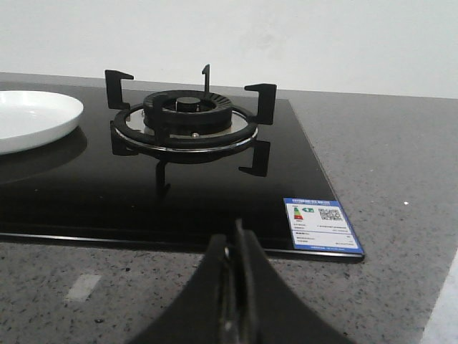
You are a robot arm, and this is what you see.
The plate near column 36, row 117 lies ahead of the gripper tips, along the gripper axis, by 322 mm.
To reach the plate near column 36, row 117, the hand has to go left.
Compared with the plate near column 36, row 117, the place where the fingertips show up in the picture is lower.
